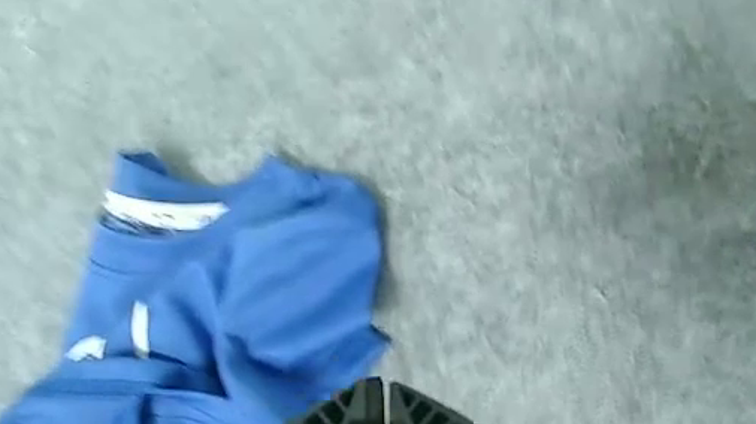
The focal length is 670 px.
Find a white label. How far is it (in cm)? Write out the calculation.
Position in the image: (159, 214)
Opposite edges: (103, 207), (217, 218)
Size in pixels = sqrt((217 - 103)^2 + (218 - 207)^2) = 115 px
Real size: about 5.6 cm
Depth = focal length * real size / size in pixels = 670 * 5.6 / 115 = 32.6 cm
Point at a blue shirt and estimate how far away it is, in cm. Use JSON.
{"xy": [221, 321], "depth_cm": 28.2}
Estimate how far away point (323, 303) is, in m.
0.284
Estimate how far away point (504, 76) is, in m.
0.297
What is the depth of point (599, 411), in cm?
26.9
